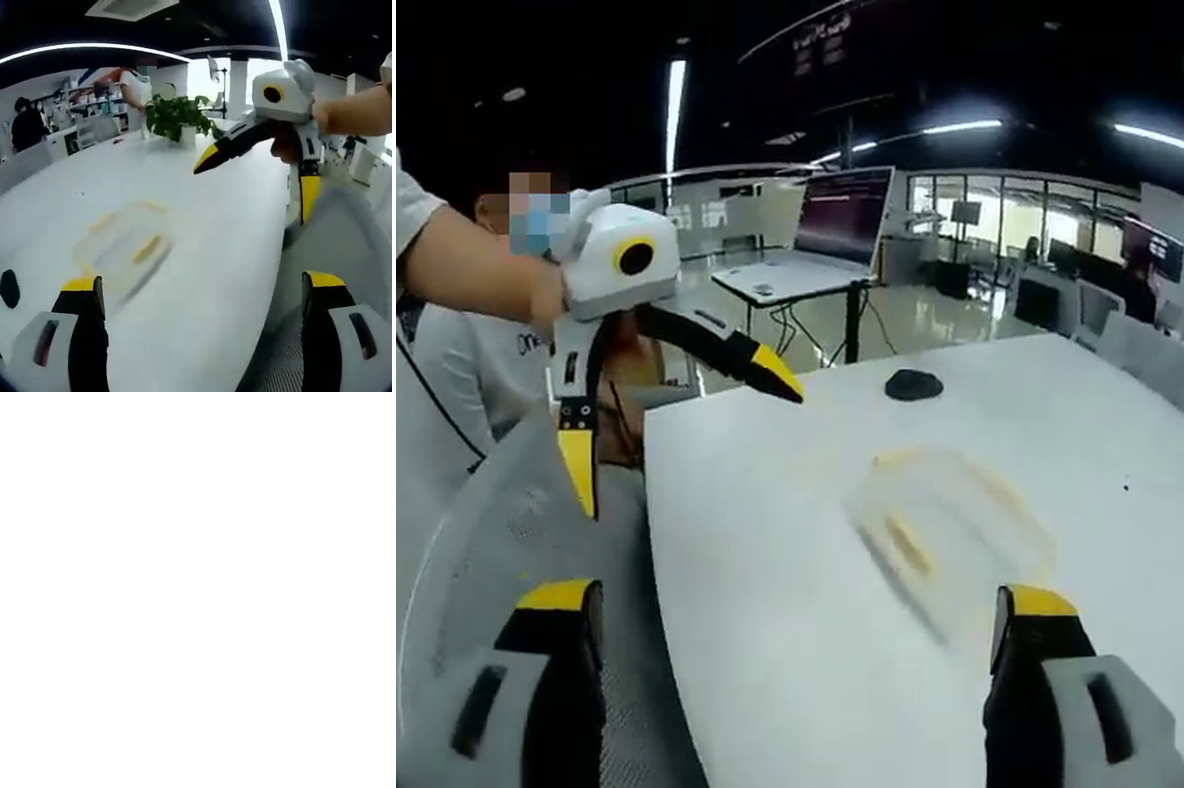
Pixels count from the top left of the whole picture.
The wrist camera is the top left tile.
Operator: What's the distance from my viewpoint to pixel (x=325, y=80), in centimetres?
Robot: Approximately 311.8 cm
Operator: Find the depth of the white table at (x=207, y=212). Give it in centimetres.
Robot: Approximately 42.6 cm
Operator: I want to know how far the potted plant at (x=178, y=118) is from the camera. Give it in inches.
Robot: Approximately 30.6 in
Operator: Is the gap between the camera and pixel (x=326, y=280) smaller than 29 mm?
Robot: No
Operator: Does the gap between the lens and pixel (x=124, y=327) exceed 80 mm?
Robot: Yes
